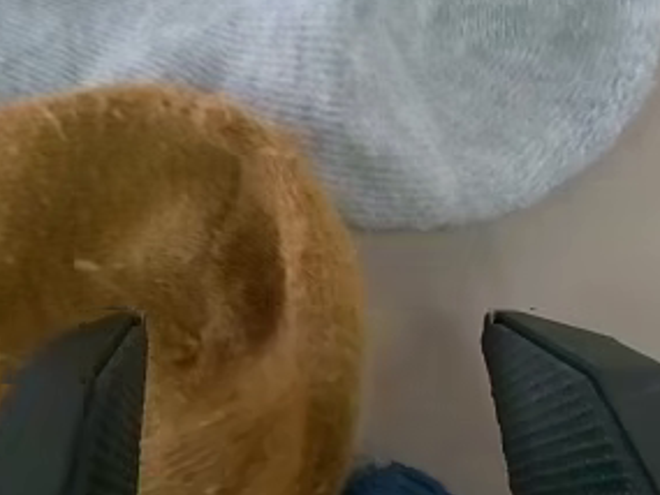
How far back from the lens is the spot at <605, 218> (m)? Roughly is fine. 0.13 metres.
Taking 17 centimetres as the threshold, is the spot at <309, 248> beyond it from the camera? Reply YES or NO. NO.
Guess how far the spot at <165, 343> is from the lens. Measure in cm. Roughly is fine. 12 centimetres.
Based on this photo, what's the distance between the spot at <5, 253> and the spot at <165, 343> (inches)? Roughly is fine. 1 inch.
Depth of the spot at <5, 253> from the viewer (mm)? 111 millimetres.
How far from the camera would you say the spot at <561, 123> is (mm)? 123 millimetres.
